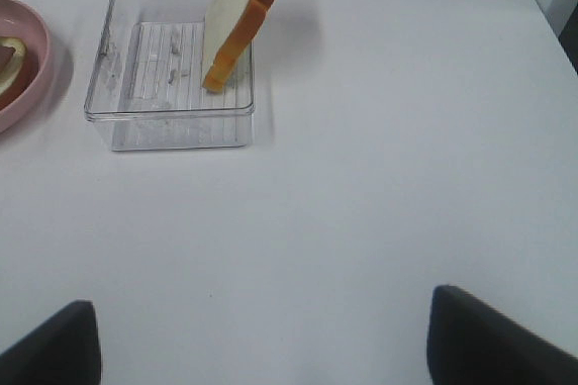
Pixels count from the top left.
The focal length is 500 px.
Still short of the bread at x=8, y=85 after the jaws advance 16 centimeters straight ahead? (Y/N) Y
Operator question: is the bread at x=8, y=85 on the right of the gripper? (Y/N) N
